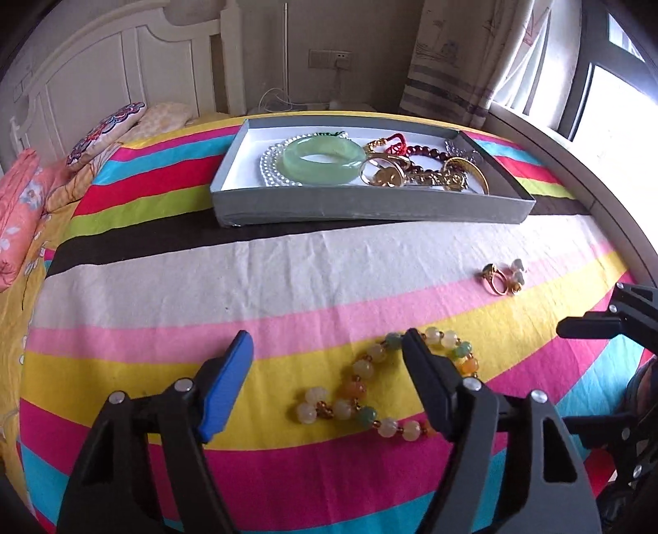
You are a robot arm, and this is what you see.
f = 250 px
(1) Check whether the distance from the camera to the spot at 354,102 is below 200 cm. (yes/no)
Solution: yes
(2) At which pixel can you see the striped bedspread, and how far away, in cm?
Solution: 173,288, 14 cm
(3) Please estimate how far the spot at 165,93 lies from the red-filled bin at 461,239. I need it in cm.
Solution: No red-filled bin in view, so I can't say.
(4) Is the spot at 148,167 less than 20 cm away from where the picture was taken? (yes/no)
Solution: no
